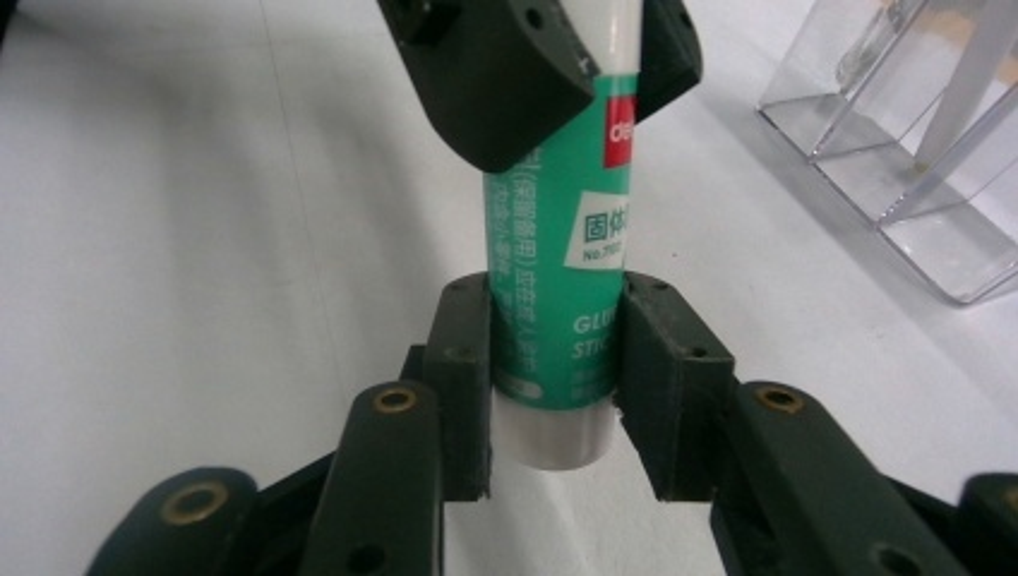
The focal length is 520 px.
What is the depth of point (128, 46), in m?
0.231
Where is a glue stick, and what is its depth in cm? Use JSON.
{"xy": [555, 198], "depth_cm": 7.7}
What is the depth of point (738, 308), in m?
0.184
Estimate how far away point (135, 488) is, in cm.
12.9
